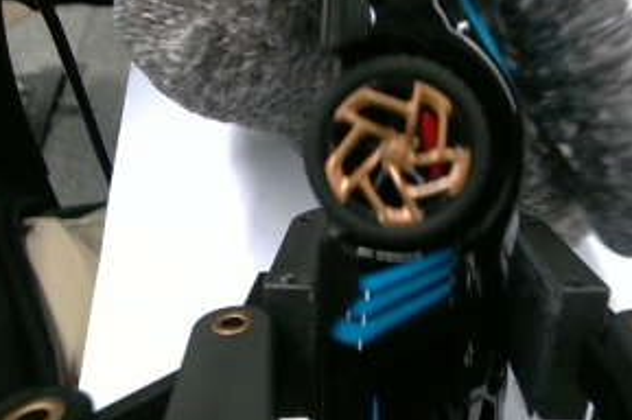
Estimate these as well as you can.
To pick up the wheel, how wide is it across in millimeters? No need to be exact.
26 millimetres
I want to know how far the wheel is from the camera. [millimeters] No need to be exact.
69 millimetres
